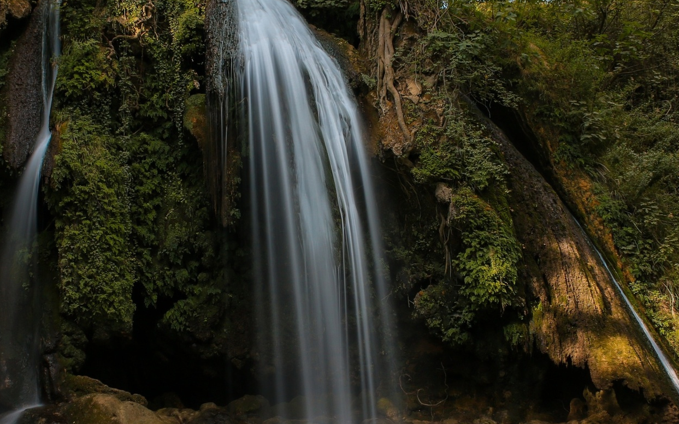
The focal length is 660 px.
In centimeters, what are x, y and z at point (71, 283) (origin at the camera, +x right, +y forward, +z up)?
(-437, 1059, -117)

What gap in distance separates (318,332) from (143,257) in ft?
11.2

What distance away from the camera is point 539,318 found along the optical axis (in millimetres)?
11008

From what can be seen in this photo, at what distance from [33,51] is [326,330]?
798 centimetres

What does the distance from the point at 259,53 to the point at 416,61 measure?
309cm

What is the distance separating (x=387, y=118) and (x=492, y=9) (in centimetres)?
513

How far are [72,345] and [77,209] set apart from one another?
7.45ft

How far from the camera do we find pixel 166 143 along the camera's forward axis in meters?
12.8

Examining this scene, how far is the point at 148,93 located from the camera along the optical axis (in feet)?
42.6

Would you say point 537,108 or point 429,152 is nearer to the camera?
point 429,152

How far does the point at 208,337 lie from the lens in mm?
11855

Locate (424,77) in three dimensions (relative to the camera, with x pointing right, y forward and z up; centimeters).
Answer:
(165, 1309, 263)

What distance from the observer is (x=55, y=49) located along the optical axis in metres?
13.0

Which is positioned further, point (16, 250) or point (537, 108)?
point (537, 108)

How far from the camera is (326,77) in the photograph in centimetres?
1276

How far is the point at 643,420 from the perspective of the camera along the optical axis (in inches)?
420

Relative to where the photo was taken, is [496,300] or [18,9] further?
[18,9]

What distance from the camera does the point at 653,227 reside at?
13910 millimetres

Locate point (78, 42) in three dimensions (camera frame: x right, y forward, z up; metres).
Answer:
(-5.00, 12.55, 3.24)

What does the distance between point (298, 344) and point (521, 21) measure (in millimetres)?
11037

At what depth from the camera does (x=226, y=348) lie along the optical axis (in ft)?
39.5
